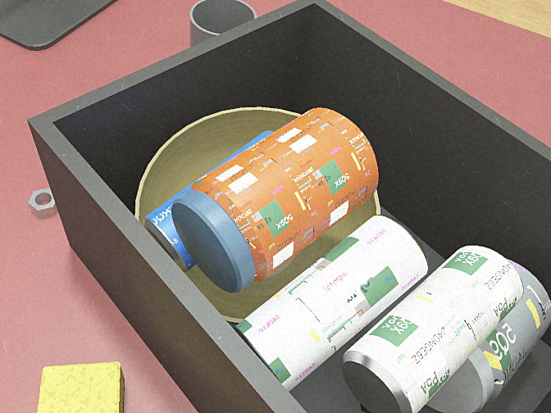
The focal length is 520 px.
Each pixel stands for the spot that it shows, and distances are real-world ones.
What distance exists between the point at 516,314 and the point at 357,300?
0.156 metres

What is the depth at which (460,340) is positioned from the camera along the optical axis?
33.1 centimetres

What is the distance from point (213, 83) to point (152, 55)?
259mm

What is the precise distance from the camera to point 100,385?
15.40 inches

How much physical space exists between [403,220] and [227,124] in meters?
0.220

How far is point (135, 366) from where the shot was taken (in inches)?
17.37

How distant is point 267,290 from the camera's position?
0.449m

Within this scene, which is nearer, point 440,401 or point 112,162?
point 440,401

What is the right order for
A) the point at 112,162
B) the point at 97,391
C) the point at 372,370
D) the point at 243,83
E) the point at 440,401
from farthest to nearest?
the point at 243,83 > the point at 112,162 > the point at 440,401 > the point at 97,391 > the point at 372,370

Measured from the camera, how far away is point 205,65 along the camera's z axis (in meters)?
0.449

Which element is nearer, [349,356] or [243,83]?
[349,356]

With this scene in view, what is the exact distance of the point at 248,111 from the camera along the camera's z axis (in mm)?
463

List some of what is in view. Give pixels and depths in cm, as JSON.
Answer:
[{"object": "nut", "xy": [40, 198], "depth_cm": 52.3}, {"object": "jar", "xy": [275, 198], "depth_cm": 32.2}, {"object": "can", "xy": [432, 331], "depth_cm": 32.6}]

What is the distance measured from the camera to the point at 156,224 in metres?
0.380

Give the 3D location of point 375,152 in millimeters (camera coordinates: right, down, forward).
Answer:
(102, -56, 545)

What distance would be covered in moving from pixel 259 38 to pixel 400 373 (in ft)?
1.033

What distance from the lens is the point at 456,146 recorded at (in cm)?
46.6

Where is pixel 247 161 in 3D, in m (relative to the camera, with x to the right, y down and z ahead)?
(-0.018, -0.029, 0.336)
